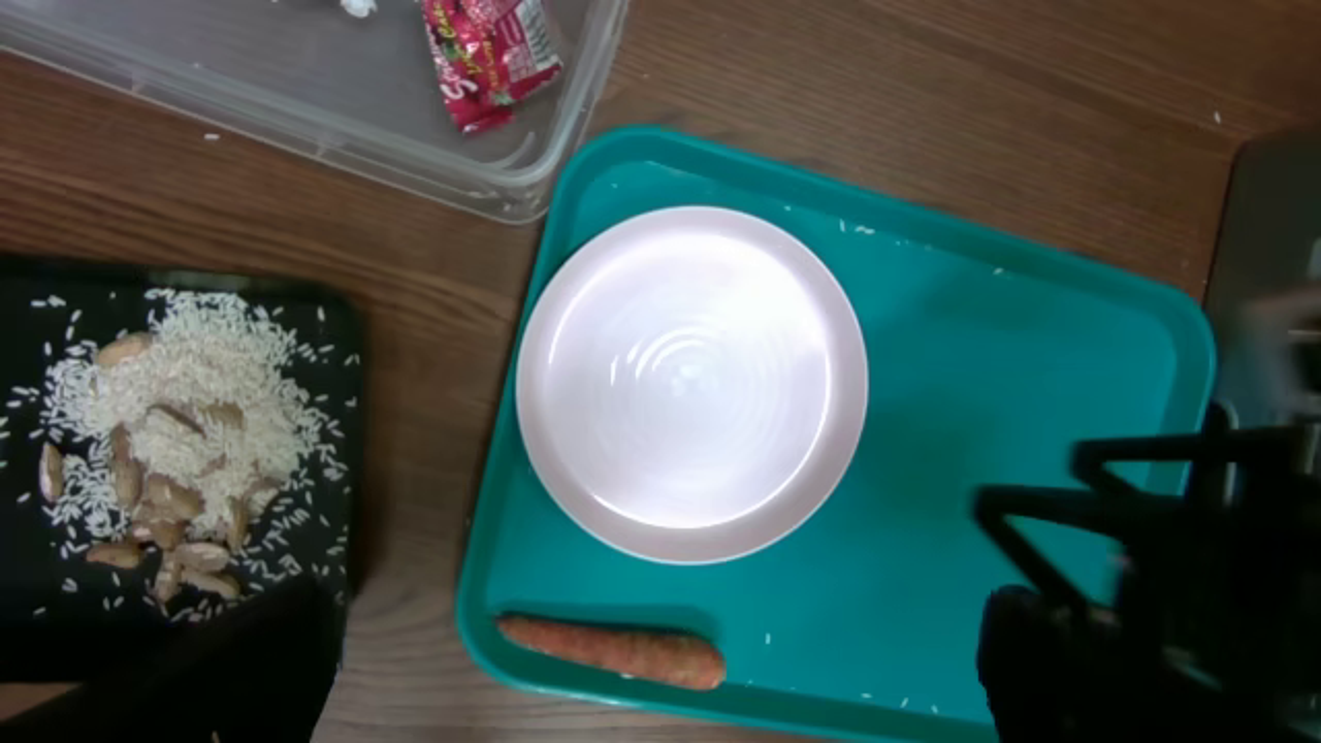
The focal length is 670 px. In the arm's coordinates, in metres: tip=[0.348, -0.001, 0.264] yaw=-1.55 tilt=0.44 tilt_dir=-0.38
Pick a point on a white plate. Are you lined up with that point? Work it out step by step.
White plate: pixel (690, 372)
Going straight down, the gripper lands at: (570, 413)
Offset right in the picture ~ 0.063 m
Offset up in the picture ~ 0.021 m
Picture right, in the arm's axes = (cos(yaw), sin(yaw)) = (cos(-1.55), sin(-1.55)) = (0.021, -1.000)
Picture up, in the arm's axes = (-sin(yaw), cos(yaw)) = (1.000, 0.021)
Move = offset right * picture right + offset up * picture up = 0.063 * (0.021, -1.000) + 0.021 * (1.000, 0.021) = (0.022, -0.063) m
Goal = tip + move = (0.348, -0.001) + (0.022, -0.063) = (0.370, -0.064) m
Length of the move = sqrt(0.022**2 + (-0.063)**2) = 0.067 m
Lined up (within 0.02 m)? 0.067 >= 0.02, so no
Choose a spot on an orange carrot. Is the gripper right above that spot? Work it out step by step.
Orange carrot: pixel (671, 659)
Going straight down, the gripper lands at: (570, 413)
Offset right in the picture ~ 0.052 m
Offset up in the picture ~ -0.131 m
Picture right, in the arm's axes = (cos(yaw), sin(yaw)) = (cos(-1.55), sin(-1.55)) = (0.021, -1.000)
Picture up, in the arm's axes = (-sin(yaw), cos(yaw)) = (1.000, 0.021)
Move = offset right * picture right + offset up * picture up = 0.052 * (0.021, -1.000) + (-0.131) * (1.000, 0.021) = (-0.130, -0.055) m
Goal = tip + move = (0.348, -0.001) + (-0.130, -0.055) = (0.218, -0.056) m
Length of the move = sqrt((-0.130)**2 + (-0.055)**2) = 0.141 m
Lined up (within 0.02 m)? 0.141 >= 0.02, so no
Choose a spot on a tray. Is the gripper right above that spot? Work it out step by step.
Tray: pixel (1039, 351)
Going straight down, the gripper lands at: (570, 413)
Offset right in the picture ~ 0.283 m
Offset up in the picture ~ 0.033 m
Picture right, in the arm's axes = (cos(yaw), sin(yaw)) = (cos(-1.55), sin(-1.55)) = (0.021, -1.000)
Picture up, in the arm's axes = (-sin(yaw), cos(yaw)) = (1.000, 0.021)
Move = offset right * picture right + offset up * picture up = 0.283 * (0.021, -1.000) + 0.033 * (1.000, 0.021) = (0.039, -0.282) m
Goal = tip + move = (0.348, -0.001) + (0.039, -0.282) = (0.387, -0.283) m
Length of the move = sqrt(0.039**2 + (-0.282)**2) = 0.285 m
Lined up (within 0.02 m)? 0.285 >= 0.02, so no
